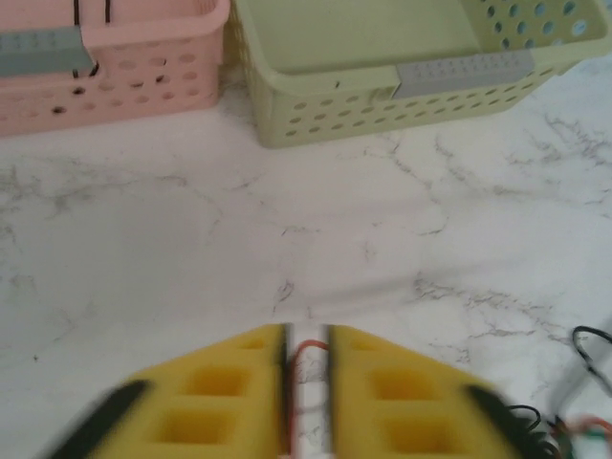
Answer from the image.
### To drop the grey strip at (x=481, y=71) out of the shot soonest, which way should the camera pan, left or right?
Left

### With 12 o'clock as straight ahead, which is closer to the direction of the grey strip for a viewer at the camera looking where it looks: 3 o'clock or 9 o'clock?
3 o'clock

